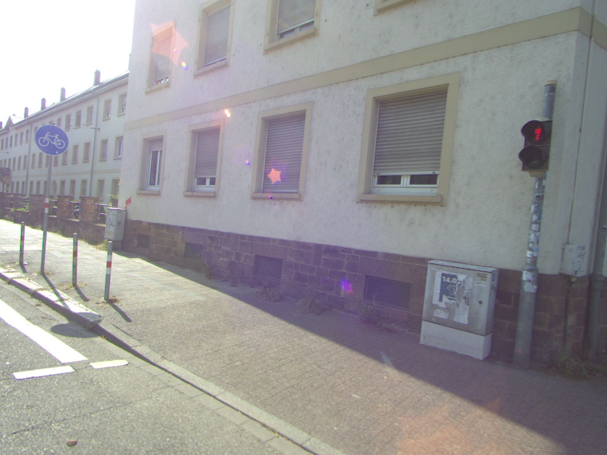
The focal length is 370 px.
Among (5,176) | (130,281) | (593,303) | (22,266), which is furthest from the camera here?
(5,176)

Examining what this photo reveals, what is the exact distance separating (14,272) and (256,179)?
5197 mm

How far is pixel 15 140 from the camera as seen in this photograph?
47816mm

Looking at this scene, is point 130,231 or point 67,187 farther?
point 67,187

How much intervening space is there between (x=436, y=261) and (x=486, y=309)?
2.99 ft

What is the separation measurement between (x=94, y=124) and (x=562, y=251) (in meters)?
33.6

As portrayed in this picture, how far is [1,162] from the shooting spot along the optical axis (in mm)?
53120

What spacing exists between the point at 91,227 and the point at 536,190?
14170 mm

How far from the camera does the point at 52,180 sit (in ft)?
121

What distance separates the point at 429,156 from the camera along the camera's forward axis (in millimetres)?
5704

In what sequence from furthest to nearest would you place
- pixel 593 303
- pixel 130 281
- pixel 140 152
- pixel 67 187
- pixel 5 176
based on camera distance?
1. pixel 5 176
2. pixel 67 187
3. pixel 140 152
4. pixel 130 281
5. pixel 593 303

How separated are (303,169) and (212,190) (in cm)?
318

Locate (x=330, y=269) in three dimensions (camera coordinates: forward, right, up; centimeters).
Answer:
(653, 47, -71)

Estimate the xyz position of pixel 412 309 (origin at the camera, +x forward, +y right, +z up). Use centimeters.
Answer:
(554, 161, -117)

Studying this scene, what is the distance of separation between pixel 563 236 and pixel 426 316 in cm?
186

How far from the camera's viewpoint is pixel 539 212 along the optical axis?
4456 millimetres

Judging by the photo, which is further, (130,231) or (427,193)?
(130,231)

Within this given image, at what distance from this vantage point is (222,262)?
8450mm

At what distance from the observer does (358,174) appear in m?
6.34

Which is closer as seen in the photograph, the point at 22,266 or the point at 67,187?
the point at 22,266

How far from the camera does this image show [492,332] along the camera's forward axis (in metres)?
4.69

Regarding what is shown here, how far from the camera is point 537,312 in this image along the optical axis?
4.47 meters

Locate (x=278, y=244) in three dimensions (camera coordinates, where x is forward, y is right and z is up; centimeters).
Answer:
(738, -50, -32)
